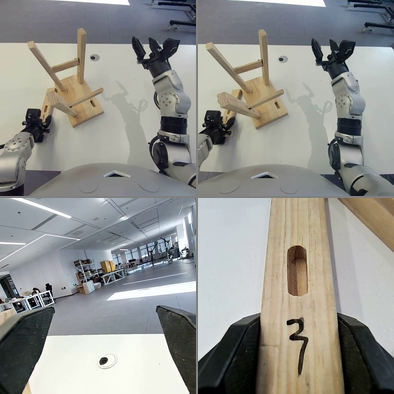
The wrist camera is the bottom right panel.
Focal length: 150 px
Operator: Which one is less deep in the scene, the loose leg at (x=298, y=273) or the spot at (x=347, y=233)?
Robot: loose leg at (x=298, y=273)
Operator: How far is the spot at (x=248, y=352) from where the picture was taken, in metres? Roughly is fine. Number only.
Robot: 0.07
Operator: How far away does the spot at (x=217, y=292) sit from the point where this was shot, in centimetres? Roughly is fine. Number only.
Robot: 11
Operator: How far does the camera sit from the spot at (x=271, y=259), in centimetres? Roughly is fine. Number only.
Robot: 10
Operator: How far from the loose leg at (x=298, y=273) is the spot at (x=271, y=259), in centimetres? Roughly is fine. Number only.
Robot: 2
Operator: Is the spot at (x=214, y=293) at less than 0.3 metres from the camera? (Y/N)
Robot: Y.
